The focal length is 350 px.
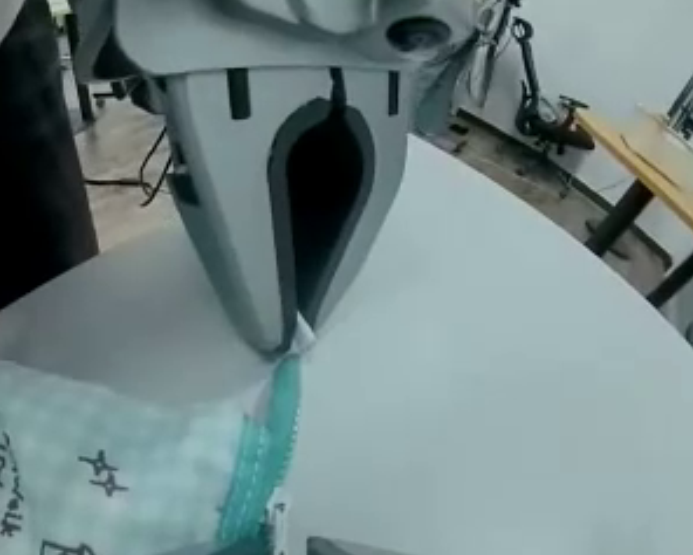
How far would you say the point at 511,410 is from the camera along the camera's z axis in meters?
0.165

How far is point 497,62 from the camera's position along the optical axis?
2.766 m

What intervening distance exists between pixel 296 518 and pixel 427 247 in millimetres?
189

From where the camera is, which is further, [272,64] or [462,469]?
[462,469]

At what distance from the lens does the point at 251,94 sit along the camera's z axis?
8.9 centimetres

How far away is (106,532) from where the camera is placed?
60mm

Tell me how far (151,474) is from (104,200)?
1.777m

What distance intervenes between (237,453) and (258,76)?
0.108 m

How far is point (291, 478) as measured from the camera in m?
0.113

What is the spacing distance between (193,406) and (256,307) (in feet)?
0.162

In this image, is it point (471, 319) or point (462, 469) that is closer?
point (462, 469)

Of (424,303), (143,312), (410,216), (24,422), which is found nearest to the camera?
(24,422)

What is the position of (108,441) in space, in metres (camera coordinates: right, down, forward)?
(-0.069, 0.046, 0.081)

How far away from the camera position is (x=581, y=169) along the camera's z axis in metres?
2.711

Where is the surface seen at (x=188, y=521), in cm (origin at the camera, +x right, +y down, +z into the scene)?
(-4.2, 6.4, 7.4)

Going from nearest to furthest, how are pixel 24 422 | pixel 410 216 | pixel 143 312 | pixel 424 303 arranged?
pixel 24 422 → pixel 143 312 → pixel 424 303 → pixel 410 216

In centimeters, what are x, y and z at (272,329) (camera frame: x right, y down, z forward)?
(-2.7, 1.8, 12.5)

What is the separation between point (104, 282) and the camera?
0.155m

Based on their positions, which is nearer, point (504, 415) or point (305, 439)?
point (305, 439)

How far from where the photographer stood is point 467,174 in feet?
1.184

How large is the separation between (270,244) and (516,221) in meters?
0.276

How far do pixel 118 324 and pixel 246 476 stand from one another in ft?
0.319

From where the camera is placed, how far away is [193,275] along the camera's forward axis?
0.568 ft
